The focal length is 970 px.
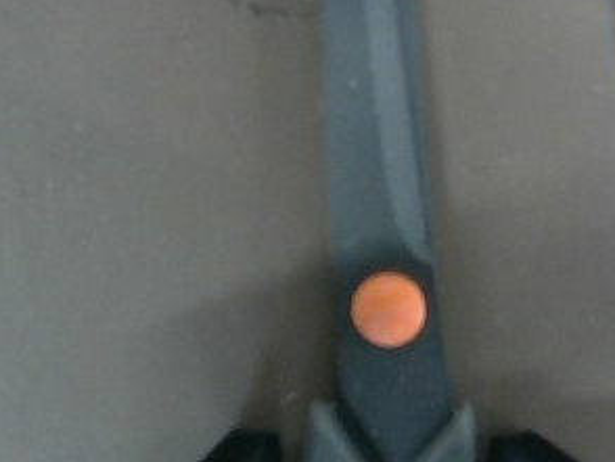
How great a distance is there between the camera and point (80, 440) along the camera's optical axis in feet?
0.491

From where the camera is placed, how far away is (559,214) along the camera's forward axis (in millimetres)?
140

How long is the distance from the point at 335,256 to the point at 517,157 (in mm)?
30

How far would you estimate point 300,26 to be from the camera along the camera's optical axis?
0.444 ft

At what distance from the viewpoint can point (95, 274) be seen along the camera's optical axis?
14.4 cm

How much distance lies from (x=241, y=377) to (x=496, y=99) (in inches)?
2.19

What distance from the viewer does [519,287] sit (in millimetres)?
142

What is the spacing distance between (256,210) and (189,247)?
0.011 meters

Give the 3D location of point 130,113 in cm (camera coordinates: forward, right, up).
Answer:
(13.9, -2.5, 1.7)

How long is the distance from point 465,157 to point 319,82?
0.93 inches

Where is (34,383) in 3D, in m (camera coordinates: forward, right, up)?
(0.148, -0.041, -0.023)

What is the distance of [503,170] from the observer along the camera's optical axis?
139 mm

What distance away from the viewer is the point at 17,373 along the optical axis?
0.484 ft

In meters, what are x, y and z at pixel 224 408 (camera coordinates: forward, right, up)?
(0.148, -0.013, -0.027)

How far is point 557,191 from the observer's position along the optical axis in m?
0.139

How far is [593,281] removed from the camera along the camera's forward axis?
0.142 metres
